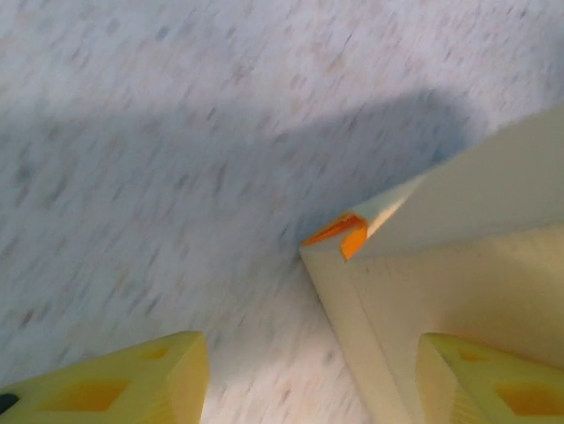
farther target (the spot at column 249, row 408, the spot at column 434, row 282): spot at column 249, row 408
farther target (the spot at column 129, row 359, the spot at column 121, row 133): spot at column 121, row 133
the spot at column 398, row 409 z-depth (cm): 12.4
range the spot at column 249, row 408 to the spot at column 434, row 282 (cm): 7.7
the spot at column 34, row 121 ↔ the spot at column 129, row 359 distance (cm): 8.2
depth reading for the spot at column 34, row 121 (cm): 12.3
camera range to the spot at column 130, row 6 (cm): 14.0
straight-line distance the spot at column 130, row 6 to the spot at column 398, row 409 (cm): 15.4
